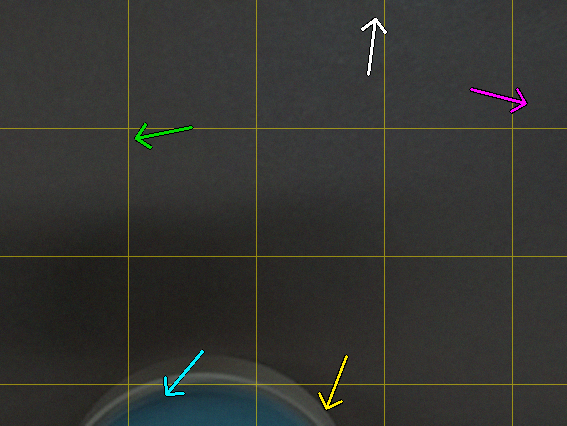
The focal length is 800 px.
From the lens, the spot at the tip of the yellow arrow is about 0.169 m away.
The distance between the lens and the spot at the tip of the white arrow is 0.164 m.
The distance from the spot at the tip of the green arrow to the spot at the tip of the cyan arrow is 0.052 m.
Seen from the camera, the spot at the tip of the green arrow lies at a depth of 0.162 m.
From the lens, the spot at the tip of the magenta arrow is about 0.166 m away.
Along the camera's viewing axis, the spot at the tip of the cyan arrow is 0.149 m out.
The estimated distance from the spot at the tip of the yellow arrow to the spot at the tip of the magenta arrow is 0.076 m.
